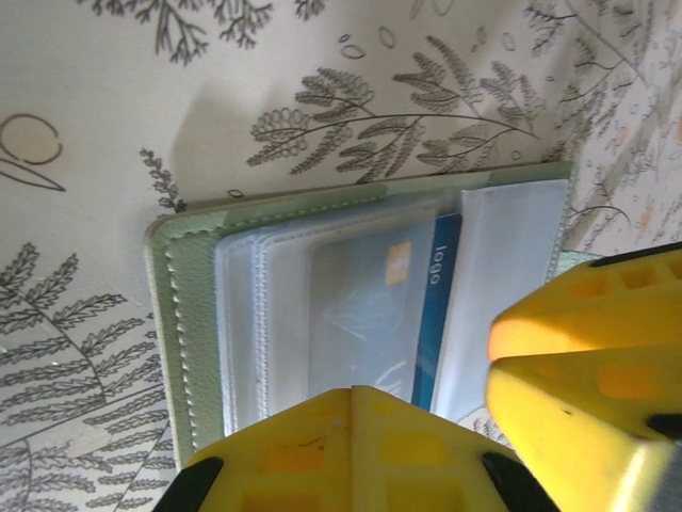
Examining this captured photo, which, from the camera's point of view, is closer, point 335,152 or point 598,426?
point 598,426

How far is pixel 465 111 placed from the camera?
118 millimetres

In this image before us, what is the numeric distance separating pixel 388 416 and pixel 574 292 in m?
0.071

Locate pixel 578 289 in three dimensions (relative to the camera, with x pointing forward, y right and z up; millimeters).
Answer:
(116, 65, -9)

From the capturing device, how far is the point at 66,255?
6.9cm

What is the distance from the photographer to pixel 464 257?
0.133m

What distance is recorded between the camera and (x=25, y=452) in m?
0.075

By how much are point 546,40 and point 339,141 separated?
0.085 metres

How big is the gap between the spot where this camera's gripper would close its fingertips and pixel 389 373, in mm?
36

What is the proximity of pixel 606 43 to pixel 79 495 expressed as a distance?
21.2 centimetres

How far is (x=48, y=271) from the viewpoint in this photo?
68 mm

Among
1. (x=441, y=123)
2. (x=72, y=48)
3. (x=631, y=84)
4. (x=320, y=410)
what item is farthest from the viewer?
(x=631, y=84)

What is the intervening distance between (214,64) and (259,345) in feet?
0.192

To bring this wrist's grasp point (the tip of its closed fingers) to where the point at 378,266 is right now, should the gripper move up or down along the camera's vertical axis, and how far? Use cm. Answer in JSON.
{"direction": "up", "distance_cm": 3.2}

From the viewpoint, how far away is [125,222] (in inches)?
2.85

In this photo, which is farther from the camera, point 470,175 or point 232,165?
point 470,175

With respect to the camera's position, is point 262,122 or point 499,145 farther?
point 499,145

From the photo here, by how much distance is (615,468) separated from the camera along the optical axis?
0.072 meters

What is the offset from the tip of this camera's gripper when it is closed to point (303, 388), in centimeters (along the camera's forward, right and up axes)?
(1.3, -1.3, 0.0)

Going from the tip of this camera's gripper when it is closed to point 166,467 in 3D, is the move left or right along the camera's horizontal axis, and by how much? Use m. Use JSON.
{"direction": "left", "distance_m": 0.043}

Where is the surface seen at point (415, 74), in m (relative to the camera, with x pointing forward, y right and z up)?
(0.102, 0.017, 0.045)

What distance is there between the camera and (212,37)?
71mm

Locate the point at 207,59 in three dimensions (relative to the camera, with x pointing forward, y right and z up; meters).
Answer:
(0.072, -0.024, 0.034)

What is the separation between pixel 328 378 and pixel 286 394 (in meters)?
0.013

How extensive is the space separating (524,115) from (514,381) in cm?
8.9

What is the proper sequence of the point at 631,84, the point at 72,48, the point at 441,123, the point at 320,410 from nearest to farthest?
the point at 72,48
the point at 320,410
the point at 441,123
the point at 631,84

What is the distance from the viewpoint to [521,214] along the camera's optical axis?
14.6 cm
